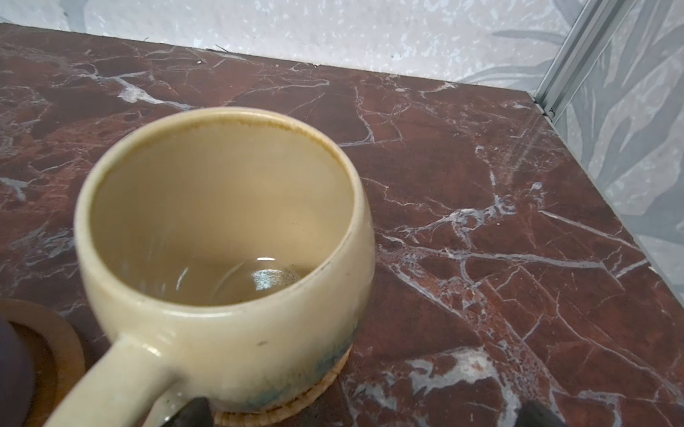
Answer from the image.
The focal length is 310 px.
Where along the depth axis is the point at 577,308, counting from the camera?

The camera is 7.8 in from the point at 577,308.

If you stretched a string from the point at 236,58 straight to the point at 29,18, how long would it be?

About 9.5 in apart.

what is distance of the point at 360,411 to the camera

5.7 in from the camera.

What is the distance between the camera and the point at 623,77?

Approximately 13.8 in.

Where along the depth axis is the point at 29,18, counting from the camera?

The camera is 15.3 in from the point at 29,18.

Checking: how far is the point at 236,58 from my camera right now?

The point at 236,58 sits about 14.4 in away.

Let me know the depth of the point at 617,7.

13.8 in.

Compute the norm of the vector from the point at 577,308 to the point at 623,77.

Straight line: 12.0 in.

